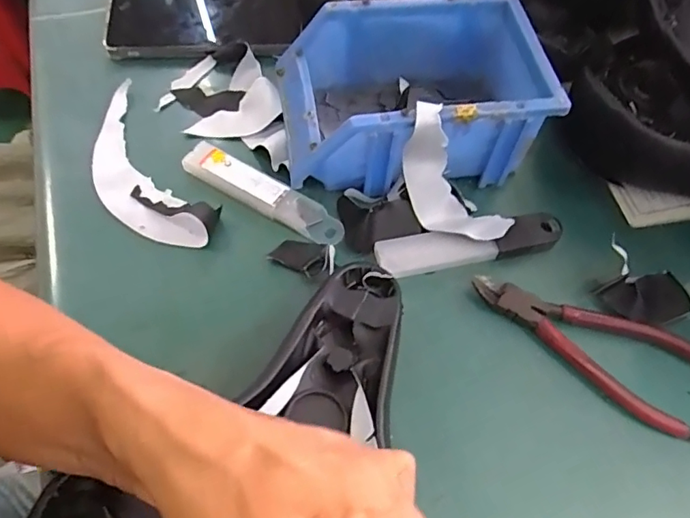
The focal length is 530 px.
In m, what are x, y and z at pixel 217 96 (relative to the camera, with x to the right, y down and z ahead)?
(-0.103, -0.132, 0.427)

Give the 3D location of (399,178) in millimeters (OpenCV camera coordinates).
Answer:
(38, -56, 368)

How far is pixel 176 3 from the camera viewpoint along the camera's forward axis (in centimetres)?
46.5

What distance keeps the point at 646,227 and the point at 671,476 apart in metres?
0.174

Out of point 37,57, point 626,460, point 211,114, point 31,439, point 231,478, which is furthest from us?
point 37,57

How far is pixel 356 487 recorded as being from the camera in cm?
16.5

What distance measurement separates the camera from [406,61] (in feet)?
1.380

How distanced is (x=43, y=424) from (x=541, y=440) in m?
0.263

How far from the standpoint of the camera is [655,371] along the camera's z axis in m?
0.324

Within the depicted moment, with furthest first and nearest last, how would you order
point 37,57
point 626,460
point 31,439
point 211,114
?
point 37,57
point 211,114
point 626,460
point 31,439

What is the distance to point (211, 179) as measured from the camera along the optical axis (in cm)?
37.8

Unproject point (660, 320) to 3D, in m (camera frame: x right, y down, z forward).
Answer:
(0.199, 0.039, 0.333)

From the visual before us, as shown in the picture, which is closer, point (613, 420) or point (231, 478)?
point (231, 478)

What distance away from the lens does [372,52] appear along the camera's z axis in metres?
0.409

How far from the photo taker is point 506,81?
0.436 m

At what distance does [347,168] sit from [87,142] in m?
0.205

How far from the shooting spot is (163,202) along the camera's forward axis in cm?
37.3

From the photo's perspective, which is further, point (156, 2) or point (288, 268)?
point (156, 2)

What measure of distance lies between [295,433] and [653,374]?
25.2cm

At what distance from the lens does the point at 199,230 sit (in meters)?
0.361

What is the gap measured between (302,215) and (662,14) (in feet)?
0.937

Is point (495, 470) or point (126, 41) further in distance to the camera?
point (126, 41)

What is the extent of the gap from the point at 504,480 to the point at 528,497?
0.051 feet
